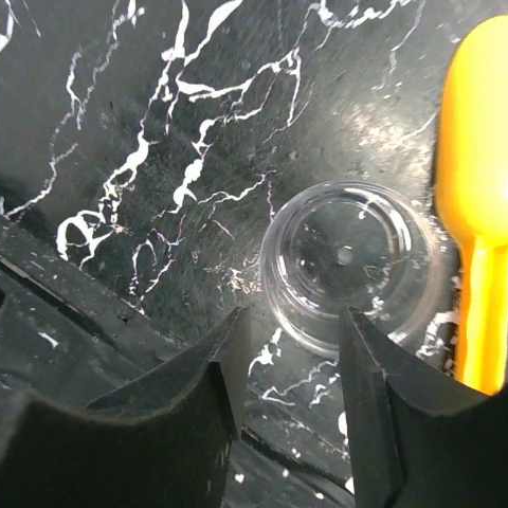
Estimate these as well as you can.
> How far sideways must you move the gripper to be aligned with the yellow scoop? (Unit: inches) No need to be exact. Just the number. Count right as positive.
4
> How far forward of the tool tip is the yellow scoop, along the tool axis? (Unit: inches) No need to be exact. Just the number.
3
